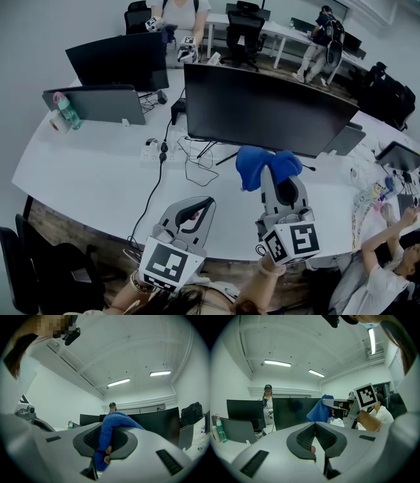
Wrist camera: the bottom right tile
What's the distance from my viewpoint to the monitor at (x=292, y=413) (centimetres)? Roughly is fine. 38 centimetres.
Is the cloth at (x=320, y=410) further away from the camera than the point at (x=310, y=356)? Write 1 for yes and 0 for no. 0
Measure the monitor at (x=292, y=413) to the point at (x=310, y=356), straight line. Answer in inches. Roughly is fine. About 111 inches, straight-line.
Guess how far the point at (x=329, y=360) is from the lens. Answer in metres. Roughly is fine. Close to 2.35 metres.
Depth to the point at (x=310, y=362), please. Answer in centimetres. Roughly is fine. Its depth is about 246 centimetres.
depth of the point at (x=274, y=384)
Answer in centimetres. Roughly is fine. Around 250 centimetres.
